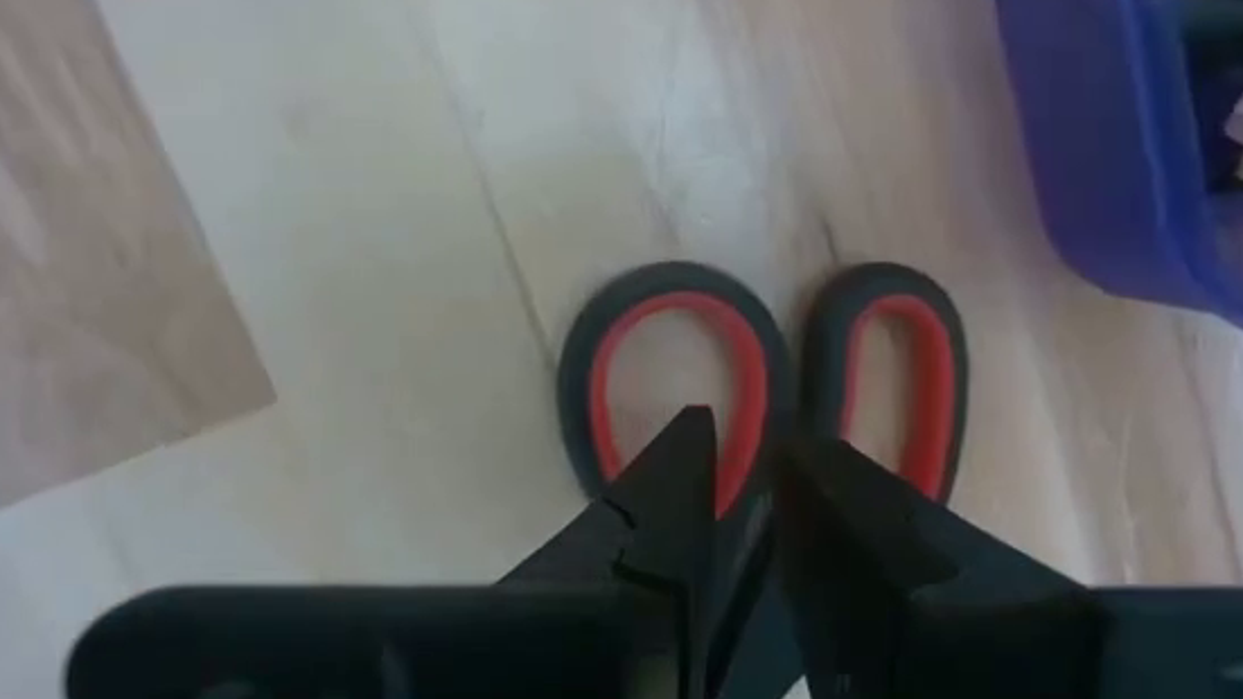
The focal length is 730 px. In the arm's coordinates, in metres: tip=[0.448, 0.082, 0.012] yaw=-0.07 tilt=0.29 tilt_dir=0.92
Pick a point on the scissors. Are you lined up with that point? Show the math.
Scissors: at (761, 384)
Going straight down, the gripper lands at: (719, 403)
Error right in the picture: about 0.007 m
Error up in the picture: about 0.003 m
Picture right, in the arm's axes = (cos(yaw), sin(yaw)) = (cos(-0.07), sin(-0.07)) = (0.998, -0.070)
Picture up, in the arm's axes = (-sin(yaw), cos(yaw)) = (0.070, 0.998)
Move = error right * picture right + error up * picture up = 0.007 * (0.998, -0.070) + 0.003 * (0.070, 0.998) = (0.007, 0.003) m
Goal = tip + move = (0.448, 0.082) + (0.007, 0.003) = (0.455, 0.085) m
Distance to move = sqrt(0.007^2 + 0.003^2) = 0.008 m
Lined up (within 0.02 m)? 0.008 < 0.02, so yes
